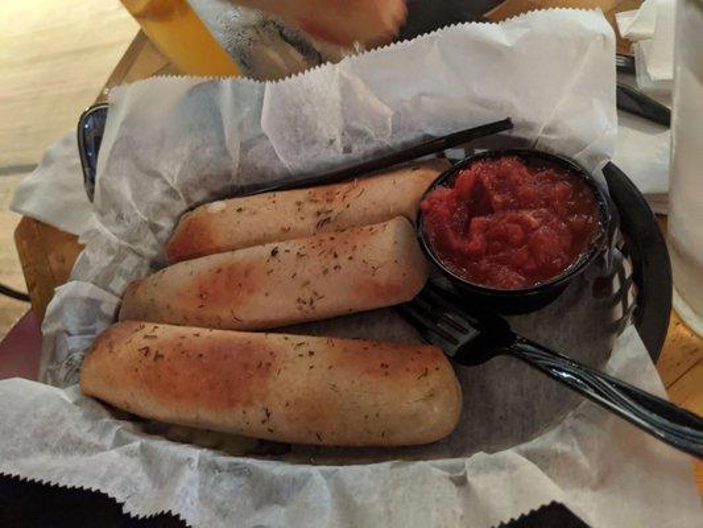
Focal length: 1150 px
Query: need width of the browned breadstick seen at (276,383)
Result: roughly 0.037m
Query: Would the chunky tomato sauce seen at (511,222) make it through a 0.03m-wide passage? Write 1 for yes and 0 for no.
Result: 0
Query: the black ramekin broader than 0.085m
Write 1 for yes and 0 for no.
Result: 0
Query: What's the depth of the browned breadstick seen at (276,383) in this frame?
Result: roughly 0.413m
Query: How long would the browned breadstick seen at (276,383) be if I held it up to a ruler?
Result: roughly 0.137m
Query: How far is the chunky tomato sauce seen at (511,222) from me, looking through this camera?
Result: roughly 0.415m
